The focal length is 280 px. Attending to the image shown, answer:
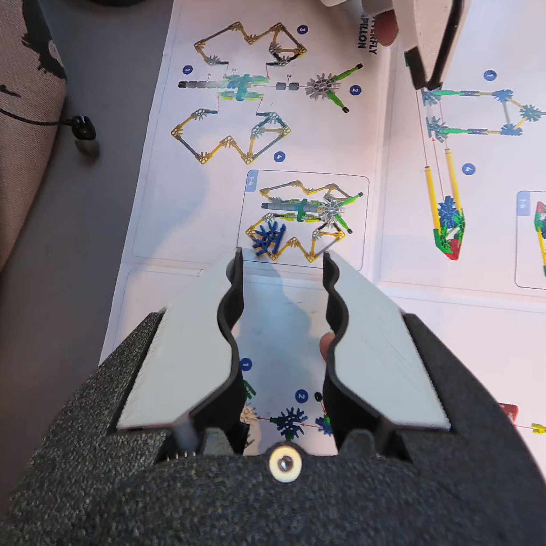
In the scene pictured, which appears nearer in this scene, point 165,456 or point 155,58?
point 165,456

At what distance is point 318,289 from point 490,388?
9.7cm

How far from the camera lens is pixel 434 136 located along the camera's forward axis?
0.520ft

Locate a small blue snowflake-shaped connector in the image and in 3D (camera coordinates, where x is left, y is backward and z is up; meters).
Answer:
(269, 236), at (0.002, -0.160, 0.020)

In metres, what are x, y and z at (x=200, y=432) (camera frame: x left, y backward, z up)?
(0.017, -0.065, -0.037)

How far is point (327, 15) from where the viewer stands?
0.18m

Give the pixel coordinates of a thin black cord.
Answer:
(21, 118)

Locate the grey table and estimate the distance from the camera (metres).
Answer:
(87, 202), 0.182 metres

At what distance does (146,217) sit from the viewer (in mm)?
175

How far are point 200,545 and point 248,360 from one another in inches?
4.32

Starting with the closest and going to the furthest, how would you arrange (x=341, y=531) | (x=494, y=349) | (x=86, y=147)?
1. (x=341, y=531)
2. (x=494, y=349)
3. (x=86, y=147)

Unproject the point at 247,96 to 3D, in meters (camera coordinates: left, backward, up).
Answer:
(0.015, -0.180, 0.108)

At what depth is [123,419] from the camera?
63 mm

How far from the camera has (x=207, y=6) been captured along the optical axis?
0.647ft

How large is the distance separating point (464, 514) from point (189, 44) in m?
0.26

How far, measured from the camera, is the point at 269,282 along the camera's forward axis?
0.515 feet

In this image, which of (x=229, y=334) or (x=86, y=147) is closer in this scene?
(x=229, y=334)

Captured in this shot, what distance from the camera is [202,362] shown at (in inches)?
3.00

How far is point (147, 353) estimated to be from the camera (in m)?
0.08

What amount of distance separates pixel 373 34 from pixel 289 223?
0.13m
